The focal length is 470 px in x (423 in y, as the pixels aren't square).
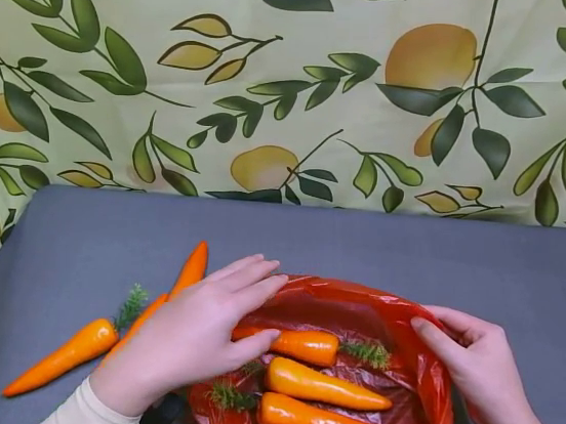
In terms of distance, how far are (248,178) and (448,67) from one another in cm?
35.7

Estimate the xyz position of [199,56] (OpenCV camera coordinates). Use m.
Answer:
(-0.103, -0.212, 0.564)

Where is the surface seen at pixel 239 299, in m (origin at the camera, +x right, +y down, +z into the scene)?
(-0.043, 0.093, 0.461)

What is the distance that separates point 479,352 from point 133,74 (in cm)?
53.1

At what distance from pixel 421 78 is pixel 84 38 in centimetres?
41.3

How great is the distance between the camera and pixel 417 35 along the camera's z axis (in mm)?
536

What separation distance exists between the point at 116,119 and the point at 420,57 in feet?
1.382

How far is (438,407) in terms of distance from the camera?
0.509 m

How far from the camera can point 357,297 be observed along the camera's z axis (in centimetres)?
55.9

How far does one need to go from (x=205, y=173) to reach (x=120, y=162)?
5.59 inches

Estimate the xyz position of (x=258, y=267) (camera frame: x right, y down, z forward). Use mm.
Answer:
(-28, 66, 521)

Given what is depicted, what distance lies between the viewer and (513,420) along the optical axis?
48.3 centimetres

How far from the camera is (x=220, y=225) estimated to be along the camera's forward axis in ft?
2.560

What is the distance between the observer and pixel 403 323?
56.7cm

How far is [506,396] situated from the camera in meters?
0.488

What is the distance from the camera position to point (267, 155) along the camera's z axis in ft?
2.408

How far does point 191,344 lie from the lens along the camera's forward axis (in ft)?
1.421
